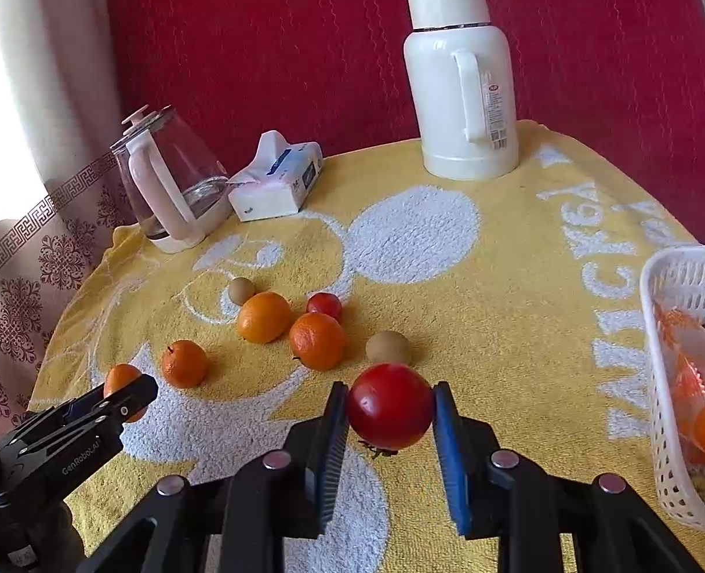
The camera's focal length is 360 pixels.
Of the red tomato at pixel (x=389, y=405) and the surface at (x=314, y=312), the more remote from the camera is the surface at (x=314, y=312).
Of the surface at (x=624, y=488) and the surface at (x=566, y=349), the more remote from the camera is the surface at (x=566, y=349).
Of the surface at (x=331, y=217) and the surface at (x=386, y=425), the more remote from the camera is the surface at (x=331, y=217).
Of the surface at (x=272, y=277) and the surface at (x=197, y=210), the more remote from the camera is the surface at (x=197, y=210).
